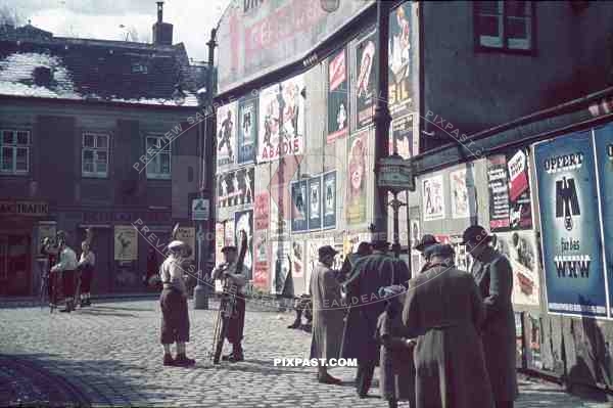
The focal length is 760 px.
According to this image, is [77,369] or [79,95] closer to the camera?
[77,369]

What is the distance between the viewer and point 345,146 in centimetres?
1611

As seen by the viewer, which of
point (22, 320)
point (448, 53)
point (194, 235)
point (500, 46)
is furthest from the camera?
point (194, 235)

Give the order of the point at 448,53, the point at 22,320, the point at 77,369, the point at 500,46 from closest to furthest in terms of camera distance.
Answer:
the point at 500,46 → the point at 448,53 → the point at 77,369 → the point at 22,320

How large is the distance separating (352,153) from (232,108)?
24.5ft

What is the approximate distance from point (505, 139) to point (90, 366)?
6126mm

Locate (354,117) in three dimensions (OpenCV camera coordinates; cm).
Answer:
(98, -179, 1559)

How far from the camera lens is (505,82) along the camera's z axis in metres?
3.81

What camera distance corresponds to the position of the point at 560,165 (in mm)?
8023

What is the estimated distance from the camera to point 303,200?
18062mm

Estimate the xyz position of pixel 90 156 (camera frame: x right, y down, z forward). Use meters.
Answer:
(-8.98, -1.95, 31.39)

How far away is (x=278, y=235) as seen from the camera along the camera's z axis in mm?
19250

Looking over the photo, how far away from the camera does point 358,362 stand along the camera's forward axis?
8.23 m

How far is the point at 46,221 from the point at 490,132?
80.3 feet

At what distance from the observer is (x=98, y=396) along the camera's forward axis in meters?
7.86

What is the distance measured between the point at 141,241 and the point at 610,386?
26395 millimetres

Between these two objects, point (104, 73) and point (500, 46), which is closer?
point (500, 46)

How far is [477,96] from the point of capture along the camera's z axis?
16.2 ft

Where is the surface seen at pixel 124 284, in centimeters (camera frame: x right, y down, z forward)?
(-741, 328, 3070)

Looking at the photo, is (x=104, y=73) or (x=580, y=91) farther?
(x=104, y=73)

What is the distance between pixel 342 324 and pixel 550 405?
300 cm

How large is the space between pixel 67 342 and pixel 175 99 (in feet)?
70.0

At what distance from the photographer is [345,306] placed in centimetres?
920
